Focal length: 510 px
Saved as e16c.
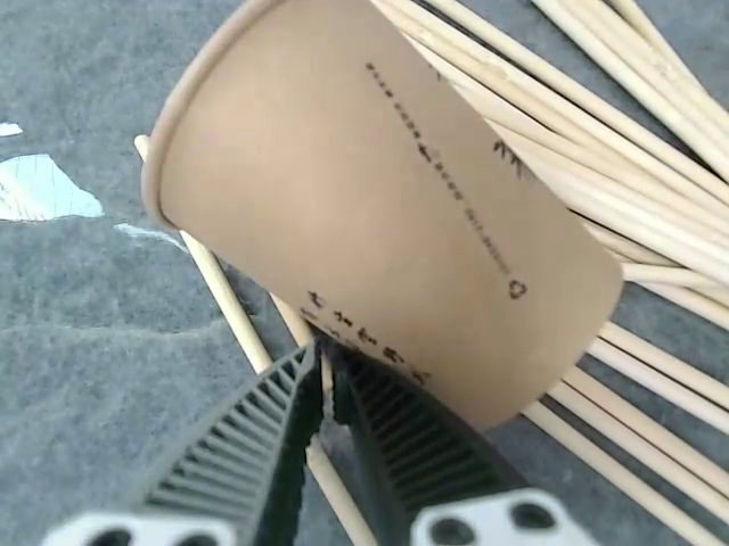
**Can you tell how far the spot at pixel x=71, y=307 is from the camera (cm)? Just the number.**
15.7

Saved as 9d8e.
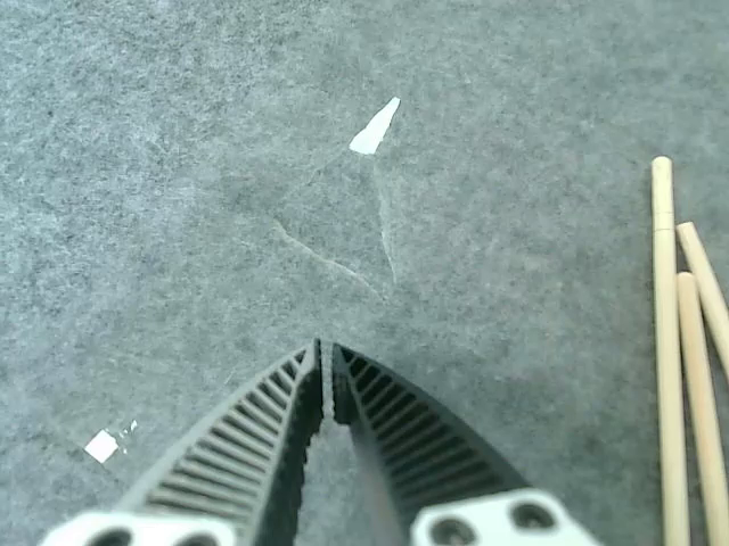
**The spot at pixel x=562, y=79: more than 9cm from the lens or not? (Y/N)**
Y

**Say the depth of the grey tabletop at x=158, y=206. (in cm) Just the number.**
17.4

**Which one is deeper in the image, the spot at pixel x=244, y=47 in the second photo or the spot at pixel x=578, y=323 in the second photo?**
spot at pixel x=244, y=47 in the second photo

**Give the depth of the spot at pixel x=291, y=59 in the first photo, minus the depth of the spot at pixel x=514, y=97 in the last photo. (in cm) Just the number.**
-8.4

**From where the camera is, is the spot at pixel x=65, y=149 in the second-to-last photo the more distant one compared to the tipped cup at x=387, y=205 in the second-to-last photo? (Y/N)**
Y

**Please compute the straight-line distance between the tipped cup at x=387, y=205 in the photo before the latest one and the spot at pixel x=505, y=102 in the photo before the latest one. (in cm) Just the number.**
9.9

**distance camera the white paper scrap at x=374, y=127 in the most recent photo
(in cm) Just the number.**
17.9

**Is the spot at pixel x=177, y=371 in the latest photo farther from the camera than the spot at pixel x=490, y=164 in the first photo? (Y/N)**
Y

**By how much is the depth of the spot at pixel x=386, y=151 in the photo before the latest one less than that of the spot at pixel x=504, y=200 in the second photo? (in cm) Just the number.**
7.3

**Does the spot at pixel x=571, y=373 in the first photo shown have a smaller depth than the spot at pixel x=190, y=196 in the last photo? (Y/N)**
Y

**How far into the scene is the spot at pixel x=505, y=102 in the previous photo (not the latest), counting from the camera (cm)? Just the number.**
17.5

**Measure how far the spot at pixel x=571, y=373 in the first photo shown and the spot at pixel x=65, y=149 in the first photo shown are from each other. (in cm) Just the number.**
17.6

